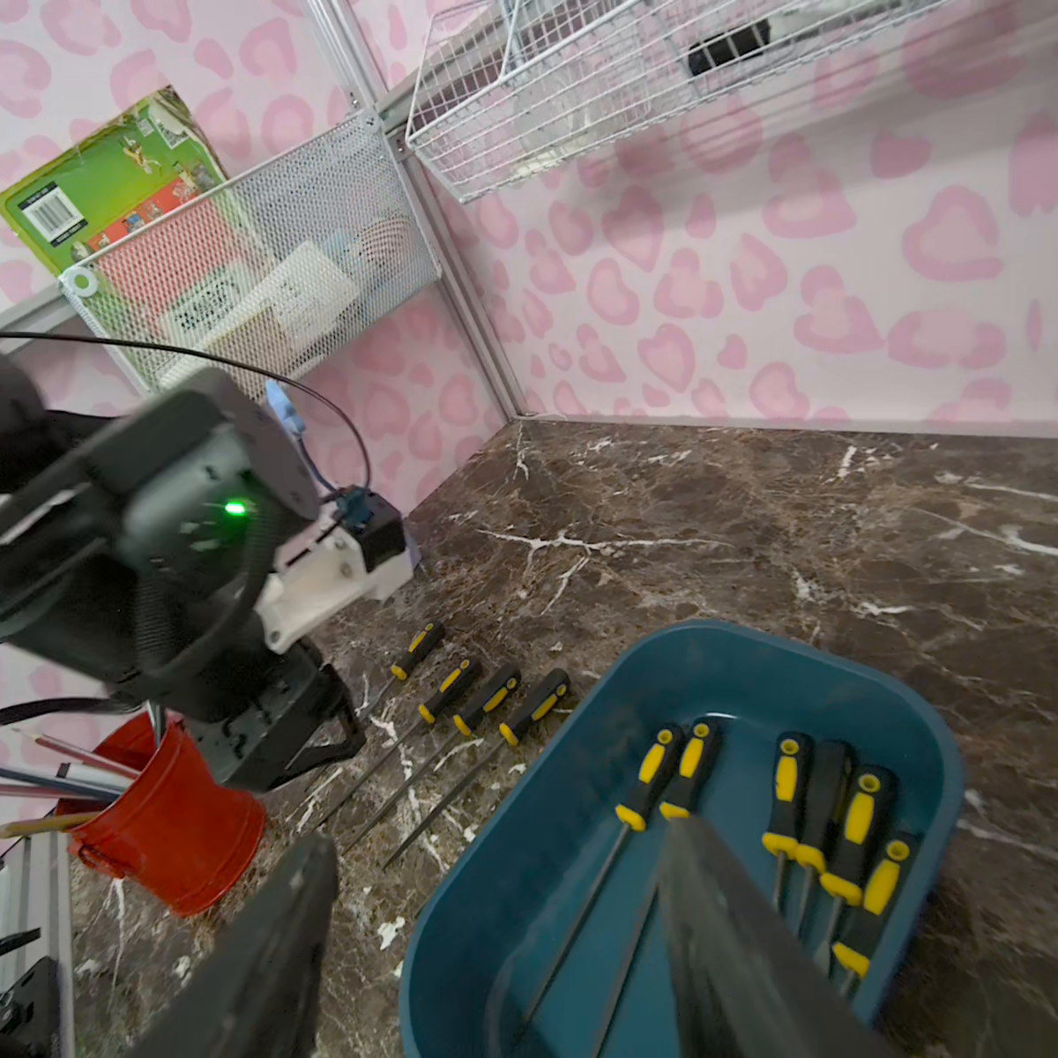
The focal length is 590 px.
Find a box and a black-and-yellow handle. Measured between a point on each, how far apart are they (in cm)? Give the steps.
Box: at (144, 167), depth ≈ 55.3 cm
Black-and-yellow handle: at (660, 758), depth ≈ 34.3 cm
Gap across the image ≈ 60.8 cm
Depth gap = 55.3 - 34.3 = 21.0 cm
Straight-line distance = √(gap across the image² + depth gap²) = √(60.8² + 21.0²) = 64.3 cm
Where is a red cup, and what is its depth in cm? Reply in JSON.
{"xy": [179, 835], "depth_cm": 42.5}
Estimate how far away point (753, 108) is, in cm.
45.4
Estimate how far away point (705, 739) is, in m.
0.341
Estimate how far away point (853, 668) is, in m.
0.276
